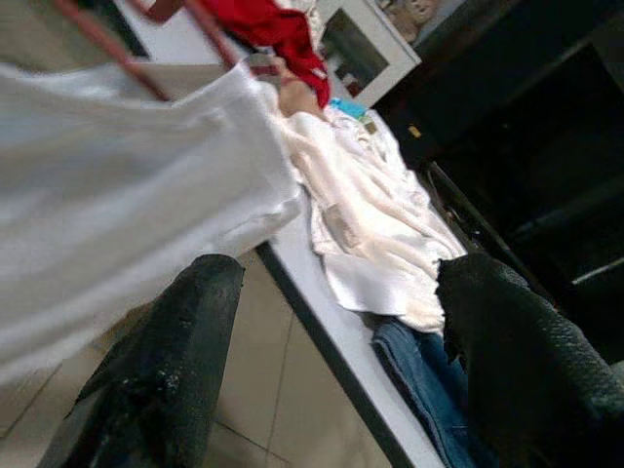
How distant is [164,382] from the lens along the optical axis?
0.193ft

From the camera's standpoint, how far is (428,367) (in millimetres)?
338

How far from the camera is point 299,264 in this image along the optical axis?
0.32 m

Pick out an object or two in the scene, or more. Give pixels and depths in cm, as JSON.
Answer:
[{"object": "white garment", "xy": [117, 214], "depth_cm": 24.2}]

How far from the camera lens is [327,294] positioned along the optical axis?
319 mm

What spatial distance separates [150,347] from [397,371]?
272 mm

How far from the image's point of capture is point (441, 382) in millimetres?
334

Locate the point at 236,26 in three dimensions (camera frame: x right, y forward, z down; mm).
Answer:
(-102, 528, -275)

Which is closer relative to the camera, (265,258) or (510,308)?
(510,308)

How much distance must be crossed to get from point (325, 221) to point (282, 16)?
34.2cm

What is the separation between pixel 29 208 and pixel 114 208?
4.4 cm

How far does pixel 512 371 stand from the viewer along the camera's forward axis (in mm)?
69

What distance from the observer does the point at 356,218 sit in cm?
40.1

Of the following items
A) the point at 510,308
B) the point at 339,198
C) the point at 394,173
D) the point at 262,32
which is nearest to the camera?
the point at 510,308

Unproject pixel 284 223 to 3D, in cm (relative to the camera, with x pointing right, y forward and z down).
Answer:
(-1.9, 26.5, -0.5)

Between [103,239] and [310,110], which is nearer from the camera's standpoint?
[103,239]

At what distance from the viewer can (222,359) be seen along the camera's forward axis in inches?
3.39

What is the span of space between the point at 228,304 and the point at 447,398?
11.58 inches
